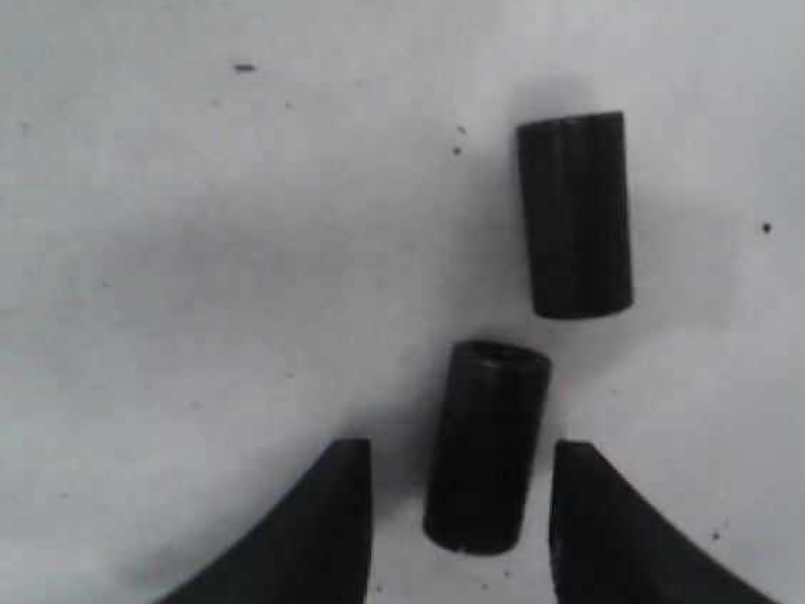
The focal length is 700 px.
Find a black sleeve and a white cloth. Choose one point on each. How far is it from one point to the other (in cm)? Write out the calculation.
Black sleeve: pixel (485, 443), depth ≈ 11.7 cm
White cloth: pixel (173, 249), depth ≈ 11.0 cm
Offset across the image ≈ 5.8 cm
Depth offset = 11.7 - 11.0 = 0.7 cm
Total distance = √(offset across the image² + depth offset²) = √(5.8² + 0.7²) = 5.8 cm
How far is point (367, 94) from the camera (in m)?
0.115
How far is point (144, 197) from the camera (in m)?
0.107
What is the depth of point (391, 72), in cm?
11.6
